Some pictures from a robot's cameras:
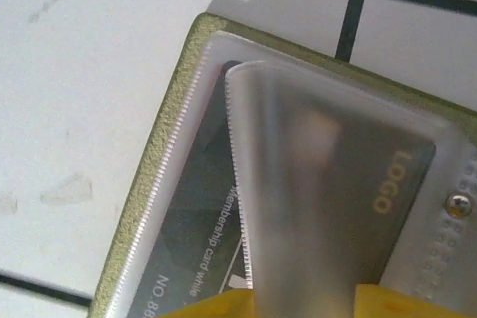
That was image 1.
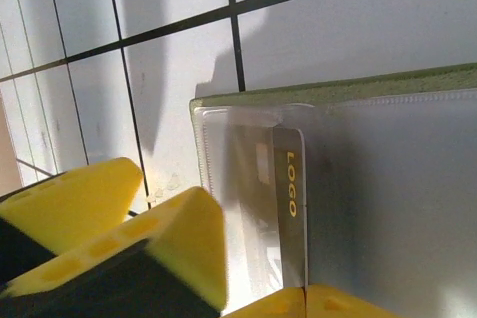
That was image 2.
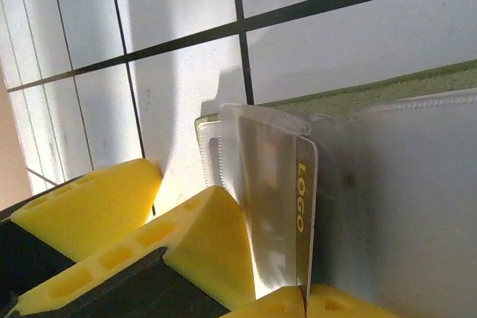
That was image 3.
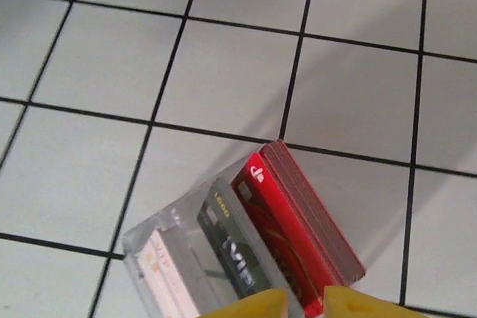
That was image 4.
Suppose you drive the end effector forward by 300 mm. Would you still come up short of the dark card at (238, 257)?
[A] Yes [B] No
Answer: B
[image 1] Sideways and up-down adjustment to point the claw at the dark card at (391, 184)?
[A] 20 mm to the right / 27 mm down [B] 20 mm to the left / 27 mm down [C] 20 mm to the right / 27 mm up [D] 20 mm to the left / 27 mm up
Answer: C
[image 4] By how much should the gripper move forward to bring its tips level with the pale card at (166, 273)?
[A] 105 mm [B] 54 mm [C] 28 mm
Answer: A
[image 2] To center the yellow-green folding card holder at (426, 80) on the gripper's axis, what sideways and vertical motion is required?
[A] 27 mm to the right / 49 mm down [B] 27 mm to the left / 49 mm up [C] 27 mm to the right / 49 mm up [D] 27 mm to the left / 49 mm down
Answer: C
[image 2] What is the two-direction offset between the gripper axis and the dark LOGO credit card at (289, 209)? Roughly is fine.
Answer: 4 mm to the left / 5 mm up
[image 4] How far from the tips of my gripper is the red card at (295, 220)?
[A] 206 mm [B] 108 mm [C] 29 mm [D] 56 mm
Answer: B
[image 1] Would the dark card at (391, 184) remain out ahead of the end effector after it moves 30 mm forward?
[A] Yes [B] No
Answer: B
